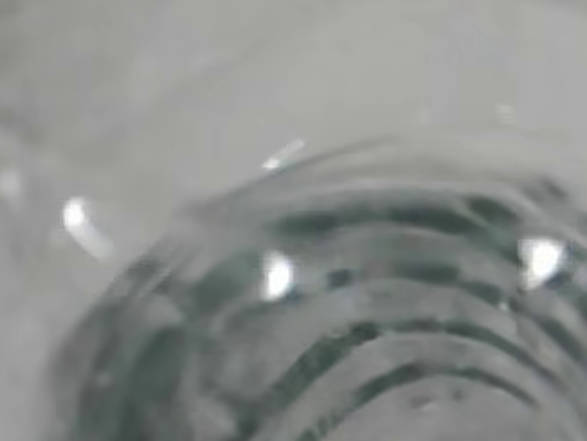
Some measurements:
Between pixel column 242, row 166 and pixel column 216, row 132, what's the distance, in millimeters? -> 26 millimeters
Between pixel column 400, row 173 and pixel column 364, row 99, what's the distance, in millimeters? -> 53 millimeters
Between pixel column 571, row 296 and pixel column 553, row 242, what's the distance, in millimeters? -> 26 millimeters
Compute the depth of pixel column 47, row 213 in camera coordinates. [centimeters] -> 30.6 centimeters
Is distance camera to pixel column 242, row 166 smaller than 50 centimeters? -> Yep
